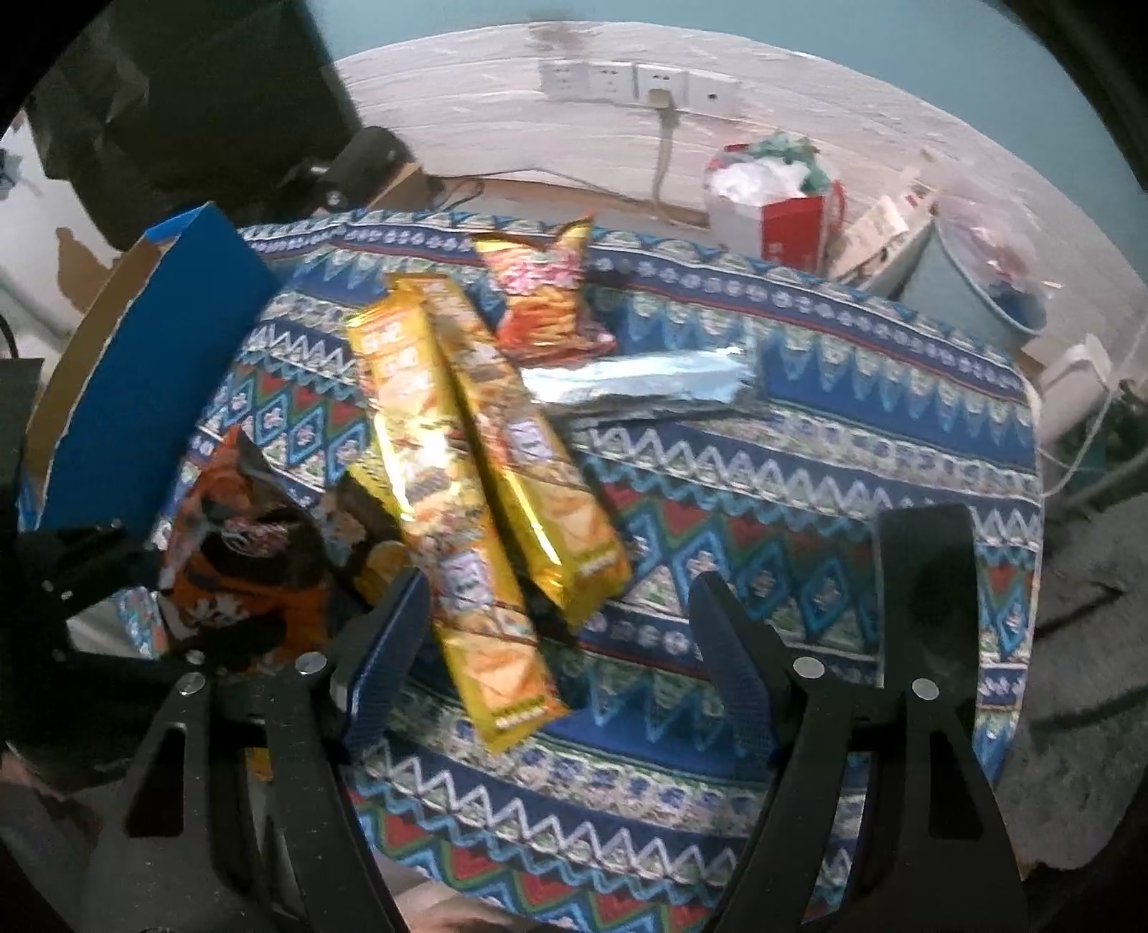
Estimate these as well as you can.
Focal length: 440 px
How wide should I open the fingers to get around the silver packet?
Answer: approx. 1.4 in
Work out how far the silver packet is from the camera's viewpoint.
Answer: approx. 8.6 in
